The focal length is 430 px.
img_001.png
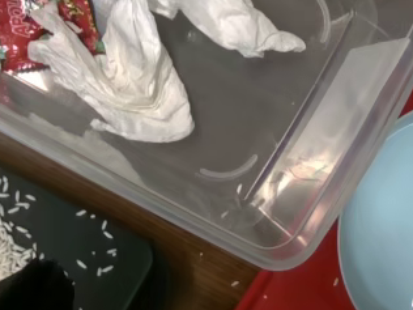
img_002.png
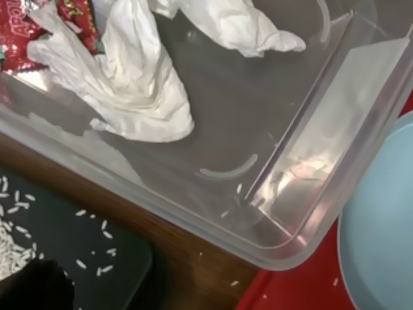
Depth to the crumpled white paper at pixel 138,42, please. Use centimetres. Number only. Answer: 25
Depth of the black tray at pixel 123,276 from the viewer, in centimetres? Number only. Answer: 28
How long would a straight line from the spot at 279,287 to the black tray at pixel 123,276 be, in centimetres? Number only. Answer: 10
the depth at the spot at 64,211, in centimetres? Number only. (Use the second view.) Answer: 27
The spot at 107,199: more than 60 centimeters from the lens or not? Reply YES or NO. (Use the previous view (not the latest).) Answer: NO.
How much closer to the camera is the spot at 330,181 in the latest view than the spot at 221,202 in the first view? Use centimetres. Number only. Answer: 9
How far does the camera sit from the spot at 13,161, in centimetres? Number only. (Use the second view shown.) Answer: 27
